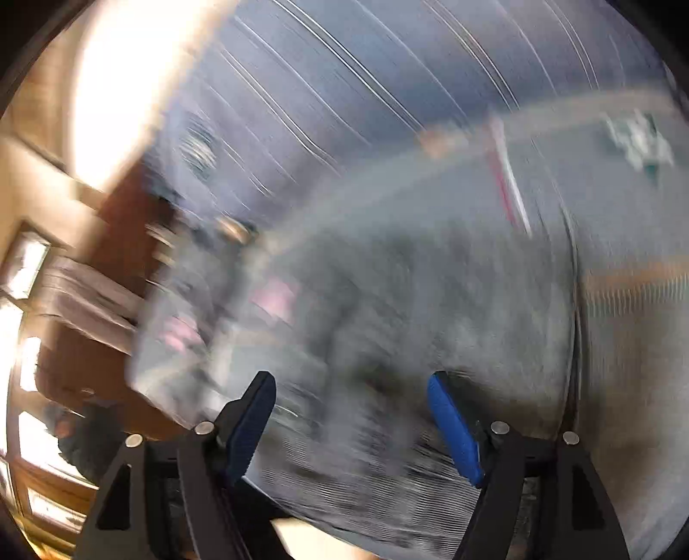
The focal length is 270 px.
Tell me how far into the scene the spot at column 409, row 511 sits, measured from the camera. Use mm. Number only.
107
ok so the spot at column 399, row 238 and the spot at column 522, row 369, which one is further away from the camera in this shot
spot at column 399, row 238
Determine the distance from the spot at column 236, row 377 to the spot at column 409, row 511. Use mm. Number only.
342
